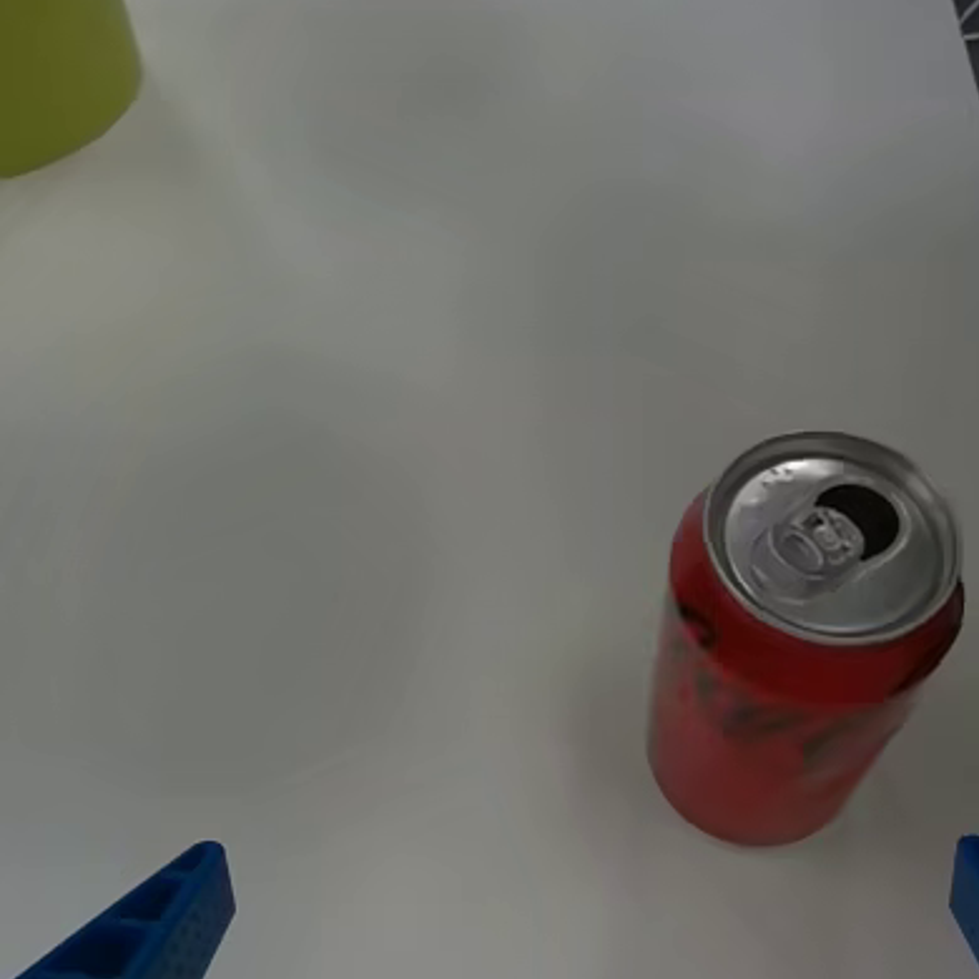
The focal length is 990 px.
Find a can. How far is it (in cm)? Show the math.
Pixel: (804, 608)
Edge pixels: (663, 622), (939, 660)
Size in the image = sqrt((939 - 663)^2 + (660 - 622)^2) = 279 px
True size: about 6.2 cm
Distance = focal length * true size / size in the image = 990 * 6.2 / 279 = 22.0 cm
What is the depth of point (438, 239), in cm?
44.4
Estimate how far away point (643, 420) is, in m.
0.388
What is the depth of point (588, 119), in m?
0.494
